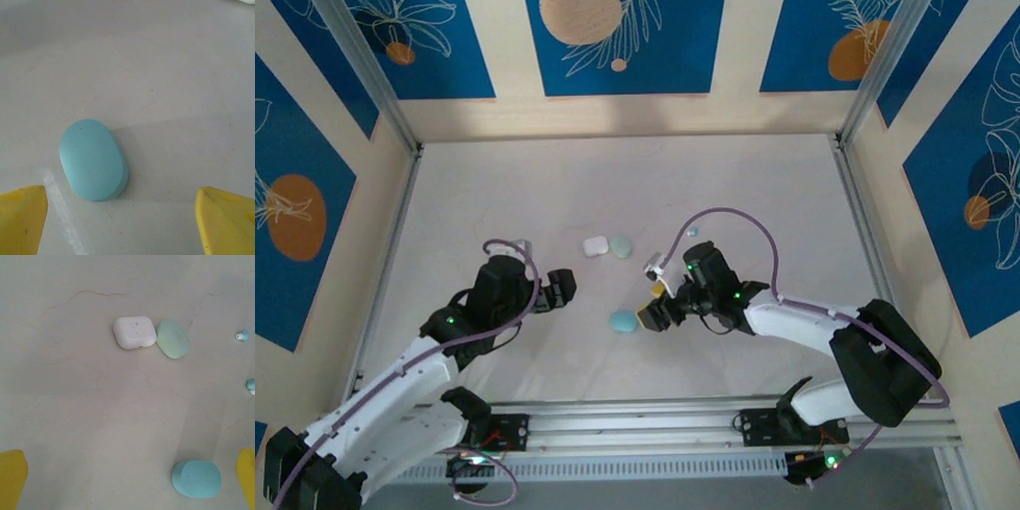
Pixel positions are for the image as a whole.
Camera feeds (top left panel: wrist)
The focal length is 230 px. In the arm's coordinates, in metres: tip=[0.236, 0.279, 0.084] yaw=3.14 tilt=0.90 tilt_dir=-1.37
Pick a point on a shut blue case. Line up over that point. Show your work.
Shut blue case: pixel (93, 159)
Going straight down, the gripper lands at: (146, 204)
Error right in the image ≈ -0.032 m
Error up in the image ≈ 0.028 m
Image right, in the arm's axes = (cos(yaw), sin(yaw)) = (cos(3.14), sin(3.14)) = (-1.000, 0.002)
Image up, in the arm's axes = (-sin(yaw), cos(yaw)) = (-0.002, -1.000)
Move = error right · image right + error up · image up = -0.032 · (-1.000, 0.002) + 0.028 · (-0.002, -1.000) = (0.032, -0.028) m
New position = tip + move = (0.236, 0.279) + (0.032, -0.028) = (0.268, 0.251) m
Distance to move = √(0.032² + (-0.028)²) = 0.043 m
Already lined up (within 0.02 m)? 0.043 ≥ 0.02, so no
